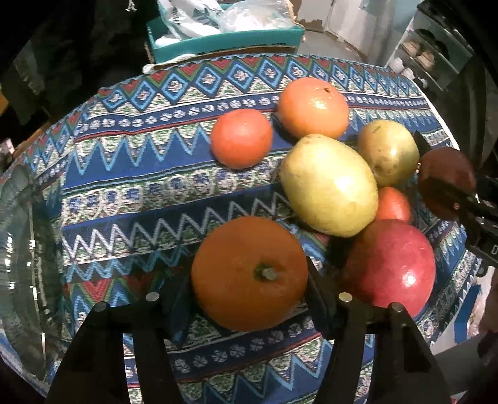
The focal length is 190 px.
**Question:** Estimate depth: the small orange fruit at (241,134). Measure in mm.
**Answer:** 118 mm or so.

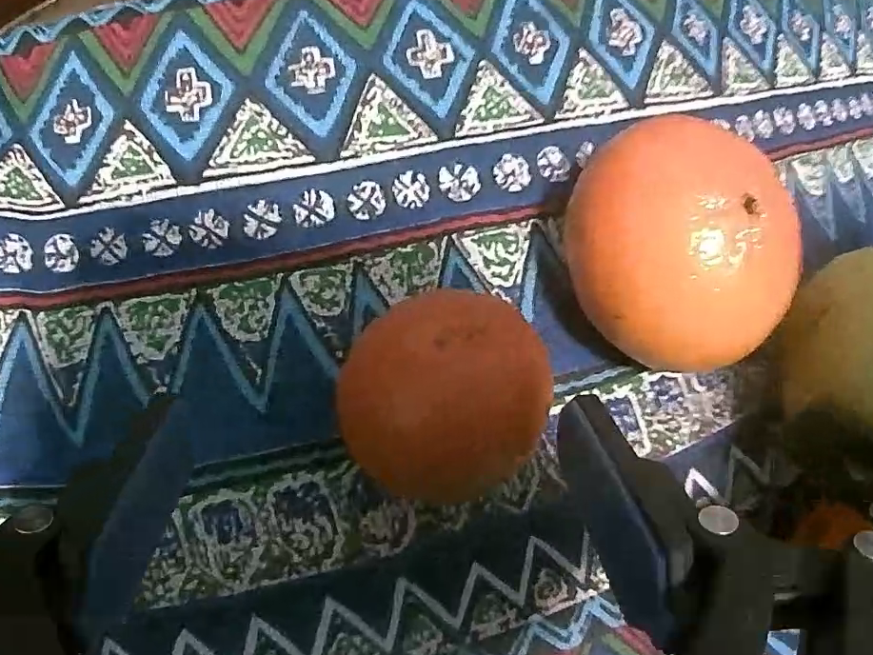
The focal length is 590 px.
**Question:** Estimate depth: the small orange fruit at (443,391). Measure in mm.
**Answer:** 106 mm or so.

